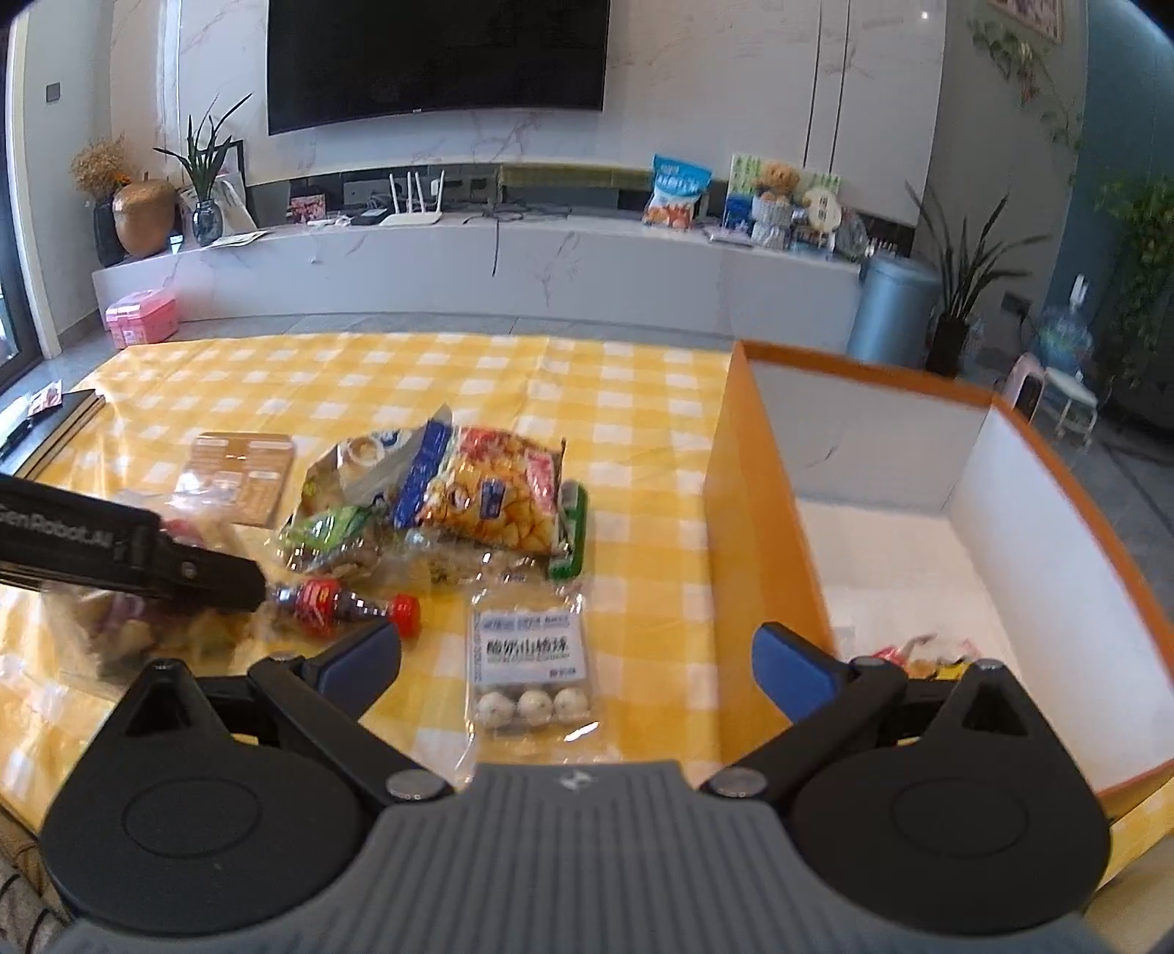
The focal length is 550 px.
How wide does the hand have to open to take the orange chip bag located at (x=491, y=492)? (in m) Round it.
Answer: About 0.07 meters
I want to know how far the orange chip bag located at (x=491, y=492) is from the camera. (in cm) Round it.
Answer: About 28 centimeters
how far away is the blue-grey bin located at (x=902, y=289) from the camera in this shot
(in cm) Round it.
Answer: About 132 centimeters
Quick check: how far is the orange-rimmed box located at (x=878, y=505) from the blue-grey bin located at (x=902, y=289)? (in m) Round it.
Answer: About 1.33 meters
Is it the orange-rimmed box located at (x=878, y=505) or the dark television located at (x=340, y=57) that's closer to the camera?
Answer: The orange-rimmed box
